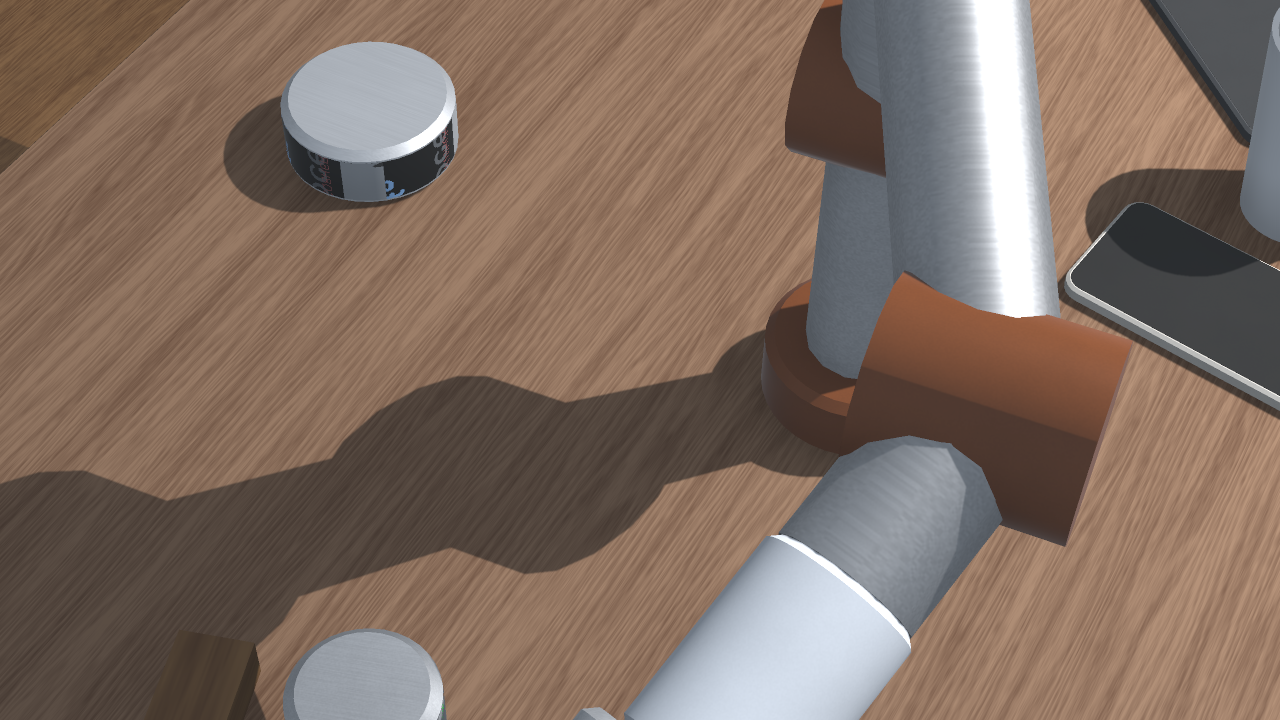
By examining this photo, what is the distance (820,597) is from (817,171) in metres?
0.47

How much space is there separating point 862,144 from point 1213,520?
25.0 centimetres

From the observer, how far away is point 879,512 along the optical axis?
0.61 meters

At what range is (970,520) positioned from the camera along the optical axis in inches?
24.05

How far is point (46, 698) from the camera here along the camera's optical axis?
842mm

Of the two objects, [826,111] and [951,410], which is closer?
[951,410]

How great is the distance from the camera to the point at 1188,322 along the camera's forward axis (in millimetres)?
971

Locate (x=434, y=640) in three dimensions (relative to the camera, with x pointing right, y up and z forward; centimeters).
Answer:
(-8.4, -11.5, 86.3)

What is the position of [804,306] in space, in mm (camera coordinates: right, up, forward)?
(73, 24, 938)

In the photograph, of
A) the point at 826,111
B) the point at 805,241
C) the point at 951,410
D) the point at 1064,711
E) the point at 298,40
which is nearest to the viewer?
the point at 951,410

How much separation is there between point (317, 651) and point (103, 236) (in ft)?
1.22

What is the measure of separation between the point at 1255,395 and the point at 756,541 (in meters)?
0.24

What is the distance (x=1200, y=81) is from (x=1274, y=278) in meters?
0.15

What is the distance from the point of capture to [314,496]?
2.982 ft

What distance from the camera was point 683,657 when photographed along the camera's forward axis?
607 millimetres

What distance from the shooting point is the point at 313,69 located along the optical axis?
1.03 m

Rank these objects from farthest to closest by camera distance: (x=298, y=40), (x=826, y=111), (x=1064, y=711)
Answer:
(x=298, y=40) → (x=1064, y=711) → (x=826, y=111)

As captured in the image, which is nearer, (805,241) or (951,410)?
(951,410)

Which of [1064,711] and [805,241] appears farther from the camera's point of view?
[805,241]

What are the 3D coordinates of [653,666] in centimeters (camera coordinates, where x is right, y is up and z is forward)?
(0.6, -12.5, 85.7)

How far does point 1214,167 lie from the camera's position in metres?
1.05

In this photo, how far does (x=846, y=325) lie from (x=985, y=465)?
0.930 feet

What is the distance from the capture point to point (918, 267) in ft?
2.09
